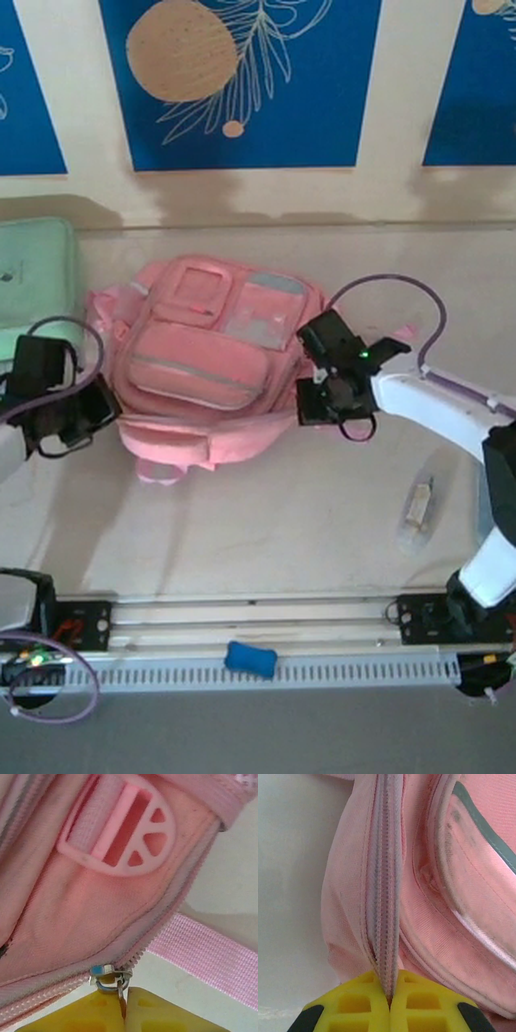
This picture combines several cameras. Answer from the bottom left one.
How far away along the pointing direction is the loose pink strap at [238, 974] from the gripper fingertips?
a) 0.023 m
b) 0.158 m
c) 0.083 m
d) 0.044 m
d
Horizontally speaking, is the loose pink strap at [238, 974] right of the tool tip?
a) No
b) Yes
b
